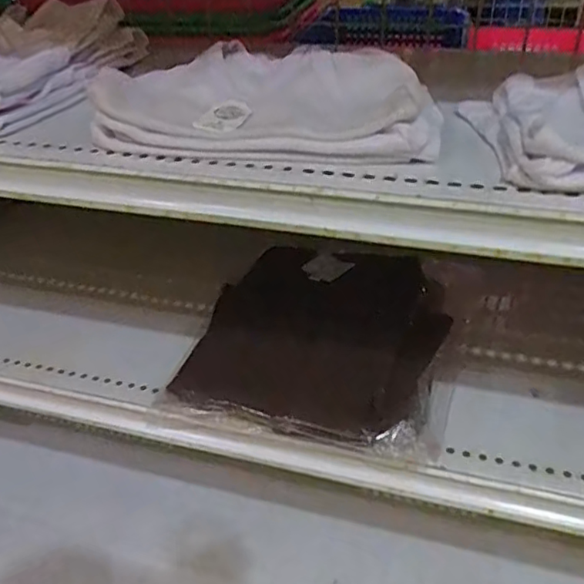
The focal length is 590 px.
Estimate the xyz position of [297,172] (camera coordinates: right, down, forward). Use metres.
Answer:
(0.003, -0.074, 0.363)

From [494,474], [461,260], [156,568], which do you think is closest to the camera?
[494,474]

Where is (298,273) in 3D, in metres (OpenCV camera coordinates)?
(0.007, -0.019, 0.594)

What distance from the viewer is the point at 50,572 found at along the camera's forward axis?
710 millimetres

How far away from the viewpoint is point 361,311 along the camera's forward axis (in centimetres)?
55.9

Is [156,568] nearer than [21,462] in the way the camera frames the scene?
Yes

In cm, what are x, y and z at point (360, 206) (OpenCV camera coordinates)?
(3.9, -4.9, 34.0)

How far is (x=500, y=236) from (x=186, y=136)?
0.674 ft

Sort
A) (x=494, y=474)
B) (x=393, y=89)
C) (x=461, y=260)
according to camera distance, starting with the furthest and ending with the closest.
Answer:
1. (x=461, y=260)
2. (x=494, y=474)
3. (x=393, y=89)

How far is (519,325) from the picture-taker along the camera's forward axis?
61.6cm

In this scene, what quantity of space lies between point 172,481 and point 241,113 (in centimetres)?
58.1

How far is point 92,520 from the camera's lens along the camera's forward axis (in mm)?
781

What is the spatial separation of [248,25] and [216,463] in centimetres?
56.5

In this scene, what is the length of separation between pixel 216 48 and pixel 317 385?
294mm

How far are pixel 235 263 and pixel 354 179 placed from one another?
383 millimetres

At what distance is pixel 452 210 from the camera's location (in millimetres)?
323

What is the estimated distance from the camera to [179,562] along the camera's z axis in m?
0.711

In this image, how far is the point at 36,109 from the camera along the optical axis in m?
0.466

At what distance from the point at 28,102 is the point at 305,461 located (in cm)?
36.4

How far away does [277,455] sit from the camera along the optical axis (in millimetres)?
505

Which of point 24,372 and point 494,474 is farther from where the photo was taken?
point 24,372

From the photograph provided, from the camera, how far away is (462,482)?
0.460m
